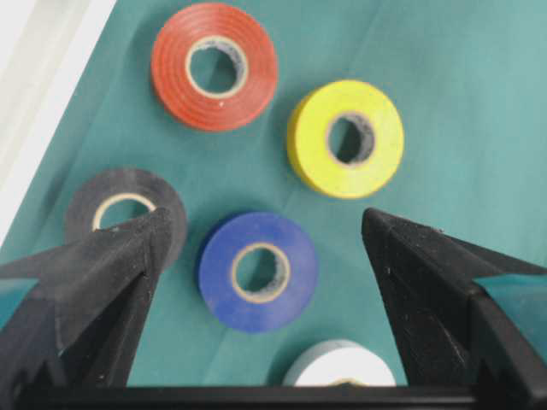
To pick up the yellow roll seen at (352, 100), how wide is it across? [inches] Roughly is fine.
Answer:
Approximately 3 inches
